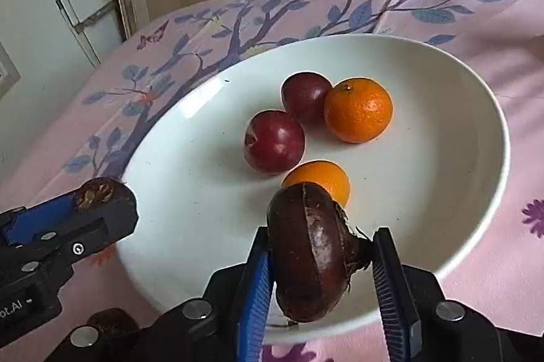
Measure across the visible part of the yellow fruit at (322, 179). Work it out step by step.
True span ~ 3.2 cm
Edge pixels: (293, 170), (350, 188)
Apparent span = sqrt((350 - 293)**2 + (188 - 170)**2) = 60 px
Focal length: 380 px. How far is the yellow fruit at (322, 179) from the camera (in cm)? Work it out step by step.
Distance from the camera = focal length * true span / apparent span = 380 * 3.2 / 60 = 20.3 cm
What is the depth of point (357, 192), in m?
0.231
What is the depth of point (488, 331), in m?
0.068
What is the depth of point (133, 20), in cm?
127.4
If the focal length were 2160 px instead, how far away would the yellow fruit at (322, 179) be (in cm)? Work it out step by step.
Distance from the camera = focal length * true span / apparent span = 2160 * 3.2 / 60 = 115.2 cm
